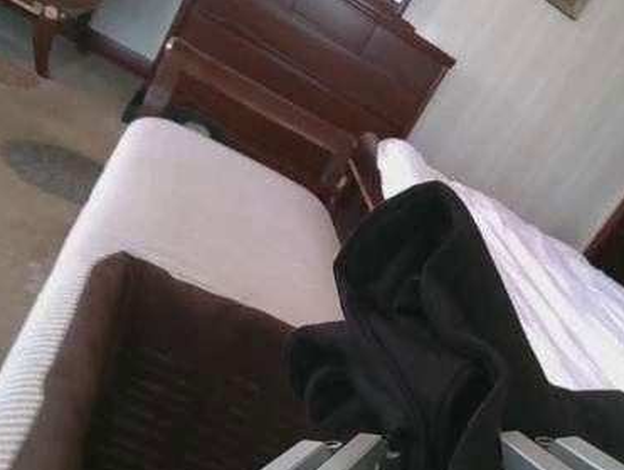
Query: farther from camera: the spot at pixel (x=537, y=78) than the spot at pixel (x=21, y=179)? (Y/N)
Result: Y
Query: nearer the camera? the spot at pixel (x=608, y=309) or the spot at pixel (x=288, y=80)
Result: the spot at pixel (x=608, y=309)
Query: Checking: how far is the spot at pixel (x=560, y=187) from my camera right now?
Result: 3.88 m
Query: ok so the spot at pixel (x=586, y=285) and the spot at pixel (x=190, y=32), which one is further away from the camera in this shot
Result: the spot at pixel (x=190, y=32)
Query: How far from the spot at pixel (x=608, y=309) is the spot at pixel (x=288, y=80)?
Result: 2.03 m
